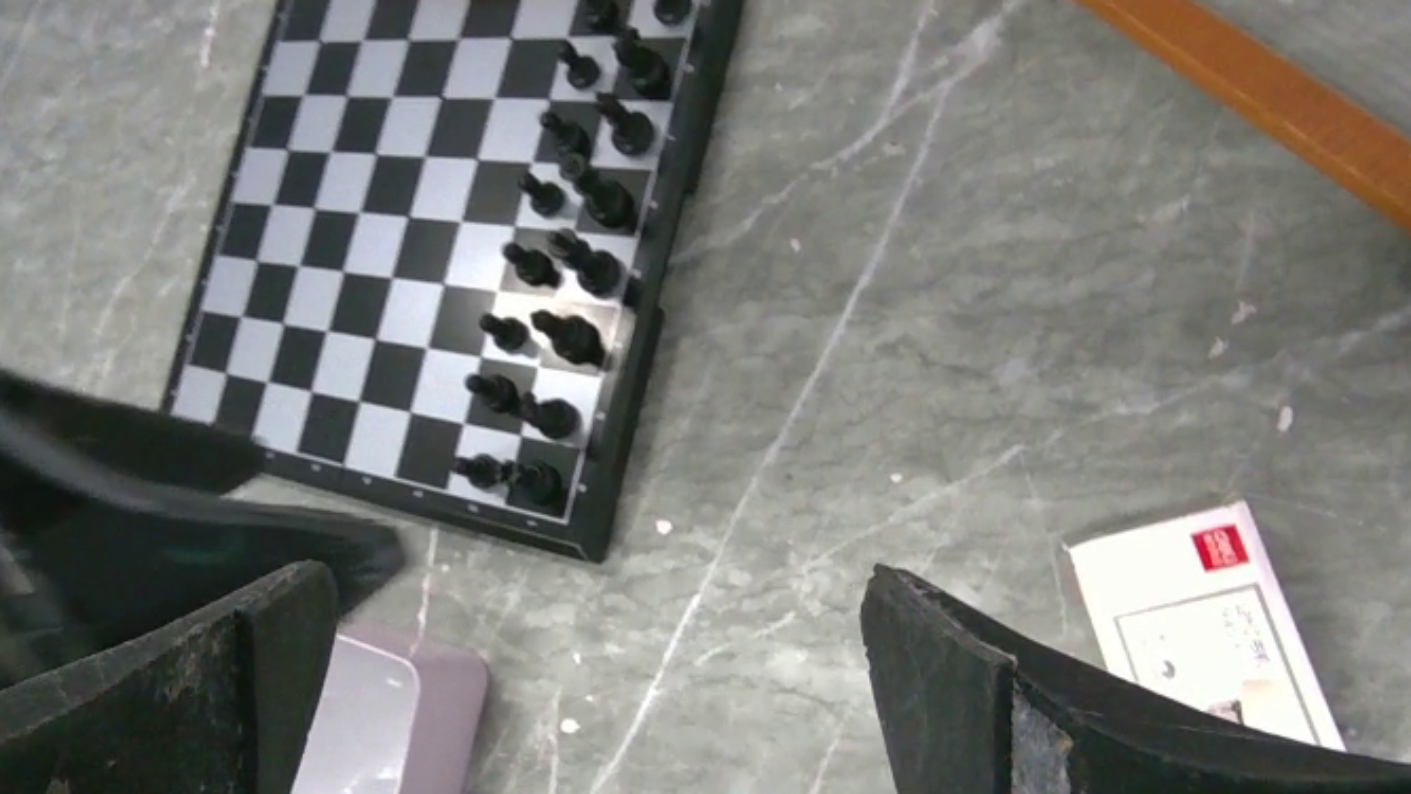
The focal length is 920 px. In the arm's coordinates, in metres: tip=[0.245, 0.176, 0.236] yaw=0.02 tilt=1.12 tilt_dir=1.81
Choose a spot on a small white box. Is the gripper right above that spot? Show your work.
Small white box: at (1198, 634)
Spot straight below the gripper: (862, 632)
Offset right in the image ~ 0.107 m
Offset up in the image ~ -0.004 m
Image right, in the arm's axes = (cos(yaw), sin(yaw)) = (cos(0.02), sin(0.02)) = (1.000, 0.020)
Image up, in the arm's axes = (-sin(yaw), cos(yaw)) = (-0.020, 1.000)
Move = offset right * image right + offset up * image up = 0.107 * (1.000, 0.020) + (-0.004) * (-0.020, 1.000) = (0.107, -0.002) m
New position = tip + move = (0.245, 0.176) + (0.107, -0.002) = (0.352, 0.174) m
Length of the move = sqrt(0.107**2 + (-0.002)**2) = 0.107 m
Lined up (within 0.02 m)? 0.107 >= 0.02, so no
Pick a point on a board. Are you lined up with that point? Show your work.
Board: at (356, 274)
Spot straight below the gripper: (862, 632)
Offset right in the image ~ -0.239 m
Offset up in the image ~ 0.181 m
Image right, in the arm's axes = (cos(yaw), sin(yaw)) = (cos(0.02), sin(0.02)) = (1.000, 0.020)
Image up, in the arm's axes = (-sin(yaw), cos(yaw)) = (-0.020, 1.000)
Move = offset right * image right + offset up * image up = -0.239 * (1.000, 0.020) + 0.181 * (-0.020, 1.000) = (-0.243, 0.176) m
New position = tip + move = (0.245, 0.176) + (-0.243, 0.176) = (0.002, 0.352) m
Length of the move = sqrt((-0.243)**2 + 0.176**2) = 0.300 m
Lined up (within 0.02 m)? 0.300 >= 0.02, so no
